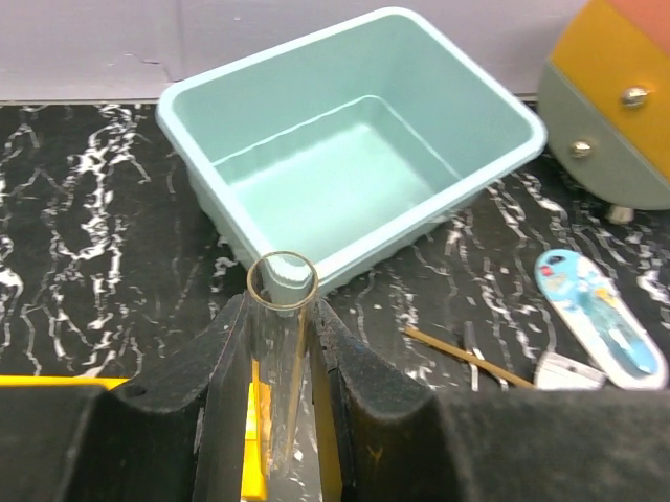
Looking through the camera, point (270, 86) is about 43.2 centimeters away.
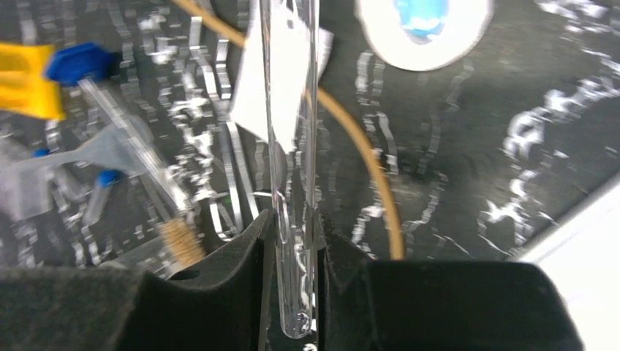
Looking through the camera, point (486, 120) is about 19.2 centimeters away.
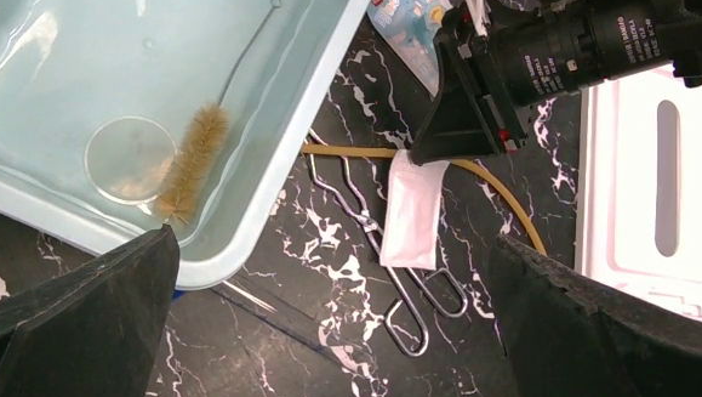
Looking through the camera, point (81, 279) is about 10.1 centimeters away.
